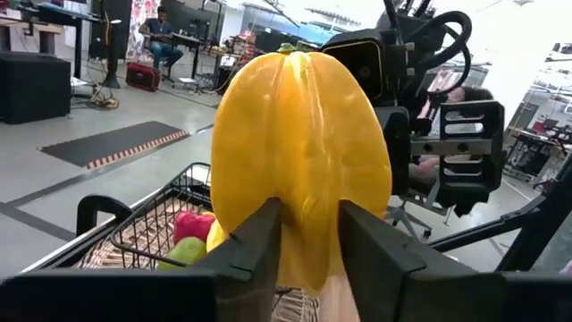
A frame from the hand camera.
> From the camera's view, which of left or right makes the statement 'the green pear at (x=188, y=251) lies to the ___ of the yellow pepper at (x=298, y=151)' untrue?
right
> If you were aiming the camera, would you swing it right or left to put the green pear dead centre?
left
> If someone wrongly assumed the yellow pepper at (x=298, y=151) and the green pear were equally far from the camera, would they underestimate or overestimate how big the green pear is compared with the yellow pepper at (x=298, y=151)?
underestimate
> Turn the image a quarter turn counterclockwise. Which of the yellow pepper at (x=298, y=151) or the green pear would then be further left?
the yellow pepper
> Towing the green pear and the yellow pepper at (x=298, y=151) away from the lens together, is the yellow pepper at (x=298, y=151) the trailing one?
yes
